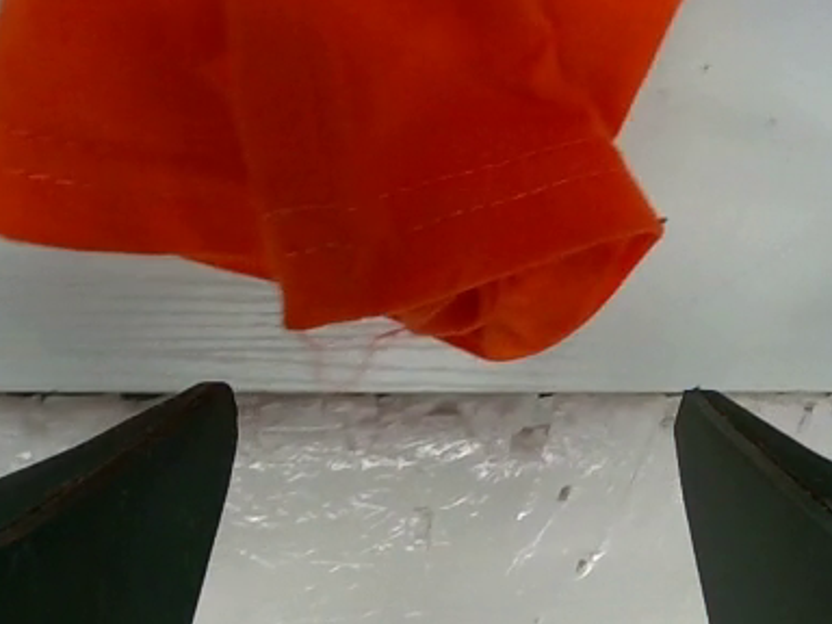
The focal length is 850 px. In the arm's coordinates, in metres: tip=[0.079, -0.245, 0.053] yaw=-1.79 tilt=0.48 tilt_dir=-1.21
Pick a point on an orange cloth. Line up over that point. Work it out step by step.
Orange cloth: pixel (330, 29)
Spot straight below the gripper: (381, 287)
Offset right in the picture ≈ -0.011 m
Offset up in the picture ≈ 0.061 m
Picture right, in the arm's axes = (cos(yaw), sin(yaw)) = (cos(-1.79), sin(-1.79)) = (-0.217, -0.976)
Picture up, in the arm's axes = (-sin(yaw), cos(yaw)) = (0.976, -0.217)
Move = offset right * picture right + offset up * picture up = -0.011 * (-0.217, -0.976) + 0.061 * (0.976, -0.217) = (0.062, -0.003) m
Goal = tip + move = (0.079, -0.245) + (0.062, -0.003) = (0.141, -0.248) m
Distance to move = sqrt(0.062^2 + (-0.003)^2) = 0.062 m
Lined up before moving (within 0.02 m)? 0.062 >= 0.02, so no
